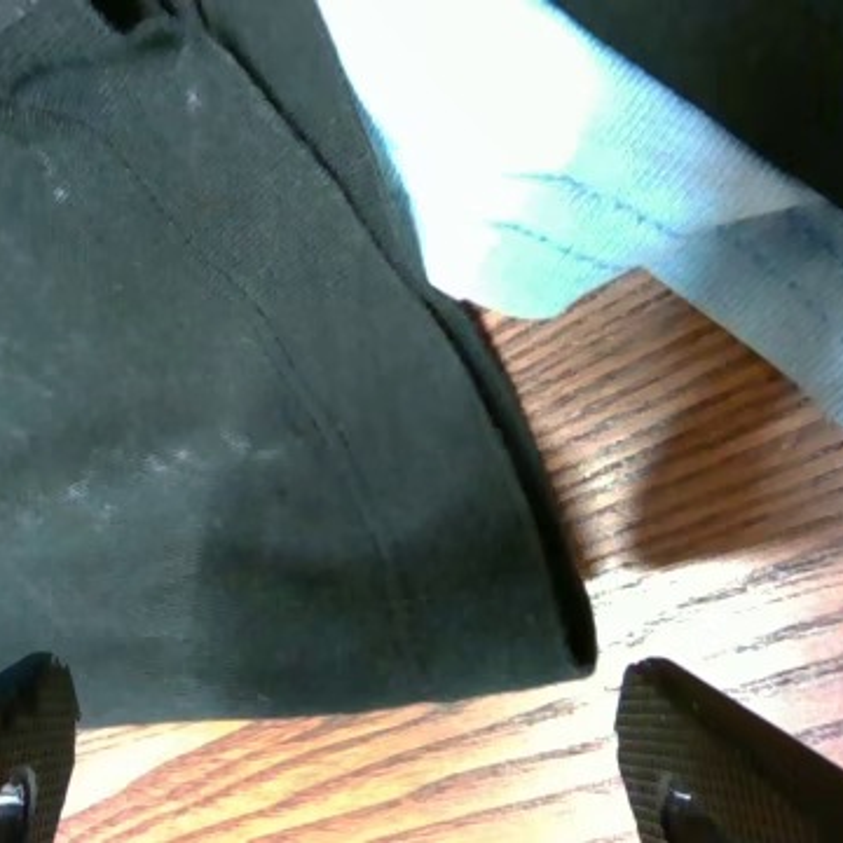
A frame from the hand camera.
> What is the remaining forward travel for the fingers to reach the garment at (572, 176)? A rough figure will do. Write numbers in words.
Fifteen millimetres.
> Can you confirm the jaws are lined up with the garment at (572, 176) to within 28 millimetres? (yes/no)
No.
